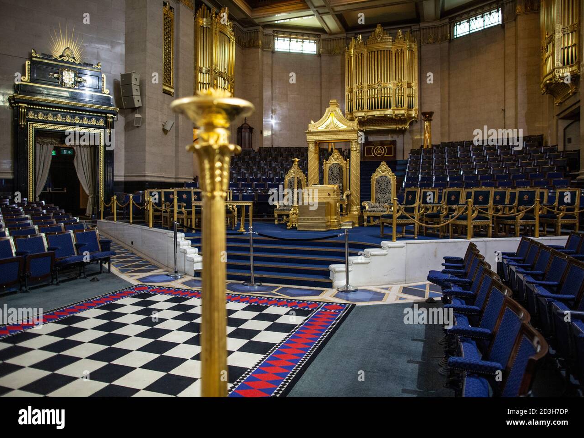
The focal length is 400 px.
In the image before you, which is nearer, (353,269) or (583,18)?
(353,269)

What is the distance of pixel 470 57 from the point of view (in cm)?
1522

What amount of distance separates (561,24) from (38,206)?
13341 mm

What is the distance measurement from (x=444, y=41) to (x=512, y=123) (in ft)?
14.7

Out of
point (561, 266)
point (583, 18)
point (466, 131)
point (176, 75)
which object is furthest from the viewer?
point (466, 131)

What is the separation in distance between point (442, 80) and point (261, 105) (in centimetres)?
731

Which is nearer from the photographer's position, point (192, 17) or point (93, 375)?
point (93, 375)

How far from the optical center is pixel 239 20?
52.9 feet

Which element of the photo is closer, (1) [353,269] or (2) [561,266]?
(2) [561,266]

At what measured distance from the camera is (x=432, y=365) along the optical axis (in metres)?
3.05

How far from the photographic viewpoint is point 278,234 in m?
7.79

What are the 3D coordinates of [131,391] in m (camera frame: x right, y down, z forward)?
(-1.06, 1.14, 2.67)

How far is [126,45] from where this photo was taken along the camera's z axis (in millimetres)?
11467

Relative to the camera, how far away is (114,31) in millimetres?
11280

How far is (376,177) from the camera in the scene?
9564 millimetres

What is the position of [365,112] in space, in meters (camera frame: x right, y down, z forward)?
(2.87, -4.16, 15.78)

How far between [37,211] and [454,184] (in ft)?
30.2

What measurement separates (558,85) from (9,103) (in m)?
14.0

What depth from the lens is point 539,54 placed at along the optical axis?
13.0 meters

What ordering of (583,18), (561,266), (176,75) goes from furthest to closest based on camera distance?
(176,75)
(583,18)
(561,266)

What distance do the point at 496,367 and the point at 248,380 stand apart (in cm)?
164

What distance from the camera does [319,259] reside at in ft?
20.4

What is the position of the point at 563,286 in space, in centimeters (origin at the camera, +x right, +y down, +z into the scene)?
(222, 55, 328)
